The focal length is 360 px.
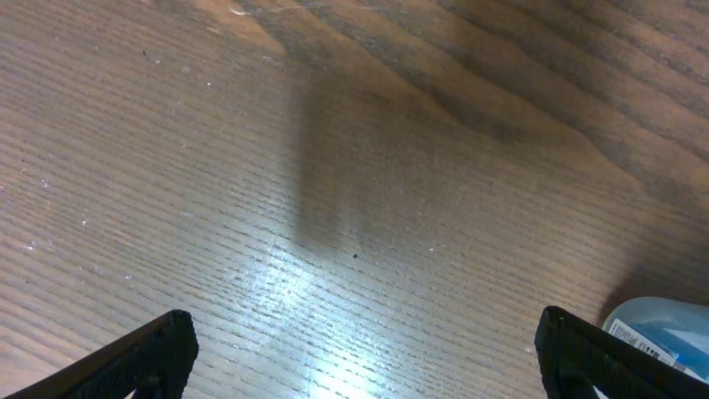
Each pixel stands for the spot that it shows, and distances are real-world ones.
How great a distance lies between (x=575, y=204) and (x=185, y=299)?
0.592ft

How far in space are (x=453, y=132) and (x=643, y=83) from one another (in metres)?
0.079

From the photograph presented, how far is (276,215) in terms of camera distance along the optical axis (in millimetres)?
160

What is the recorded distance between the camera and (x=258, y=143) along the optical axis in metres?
0.156

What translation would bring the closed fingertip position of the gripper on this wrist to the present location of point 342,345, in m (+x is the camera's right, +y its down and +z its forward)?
(-0.005, 0.034, 0.072)

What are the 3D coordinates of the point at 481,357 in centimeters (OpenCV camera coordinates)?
(5.8, 7.3, 16.5)

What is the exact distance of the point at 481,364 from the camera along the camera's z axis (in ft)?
0.543

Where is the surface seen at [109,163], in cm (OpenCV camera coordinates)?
(-11.1, -1.7, 16.0)

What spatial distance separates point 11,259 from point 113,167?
0.069 metres

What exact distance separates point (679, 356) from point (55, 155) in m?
0.267

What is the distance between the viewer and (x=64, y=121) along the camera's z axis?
159 millimetres

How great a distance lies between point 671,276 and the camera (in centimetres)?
15.6

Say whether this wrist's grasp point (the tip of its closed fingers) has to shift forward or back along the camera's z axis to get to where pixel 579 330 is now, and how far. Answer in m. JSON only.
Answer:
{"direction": "back", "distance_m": 0.018}

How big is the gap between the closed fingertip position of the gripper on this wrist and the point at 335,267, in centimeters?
6.8

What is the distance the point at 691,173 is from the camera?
0.493ft

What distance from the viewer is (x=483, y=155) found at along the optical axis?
0.502 feet

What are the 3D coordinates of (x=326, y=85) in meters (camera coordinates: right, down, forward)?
(-0.013, -0.048, 0.152)

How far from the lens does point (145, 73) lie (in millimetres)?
154

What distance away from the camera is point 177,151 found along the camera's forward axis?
0.519 ft

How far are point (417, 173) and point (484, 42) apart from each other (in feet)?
0.197

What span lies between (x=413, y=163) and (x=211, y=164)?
8.9 centimetres

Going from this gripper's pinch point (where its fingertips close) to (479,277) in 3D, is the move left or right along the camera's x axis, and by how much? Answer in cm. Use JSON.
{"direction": "right", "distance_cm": 5.6}
